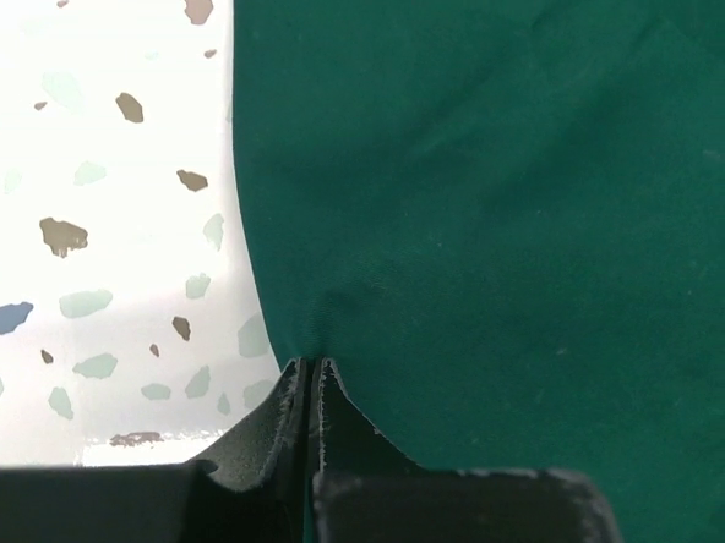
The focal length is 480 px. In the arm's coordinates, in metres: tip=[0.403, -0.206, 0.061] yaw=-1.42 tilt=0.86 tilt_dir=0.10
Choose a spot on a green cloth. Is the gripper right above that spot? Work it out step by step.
Green cloth: at (480, 210)
Spot straight below the gripper: (313, 351)
Error right in the picture ≈ 0.067 m
Error up in the picture ≈ 0.058 m
Picture right, in the arm's axes = (cos(yaw), sin(yaw)) = (cos(-1.42), sin(-1.42)) = (0.150, -0.989)
Picture up, in the arm's axes = (-sin(yaw), cos(yaw)) = (0.989, 0.150)
Move = error right * picture right + error up * picture up = 0.067 * (0.150, -0.989) + 0.058 * (0.989, 0.150) = (0.067, -0.058) m
Goal = tip + move = (0.403, -0.206) + (0.067, -0.058) = (0.470, -0.264) m
Distance to move = sqrt(0.067^2 + (-0.058)^2) = 0.089 m
Lined up (within 0.02 m)? 0.089 >= 0.02, so no
